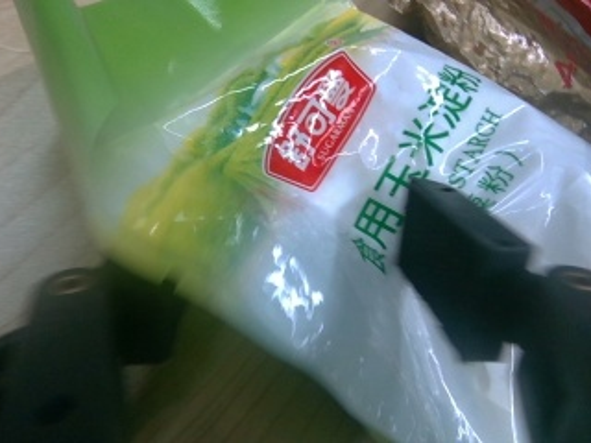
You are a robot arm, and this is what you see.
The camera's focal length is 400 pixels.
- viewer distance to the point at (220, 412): 9.5 centimetres.
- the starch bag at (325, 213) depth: 10.0 centimetres.
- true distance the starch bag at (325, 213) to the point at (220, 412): 5.5 centimetres.
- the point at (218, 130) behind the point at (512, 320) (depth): 2.1 centimetres.
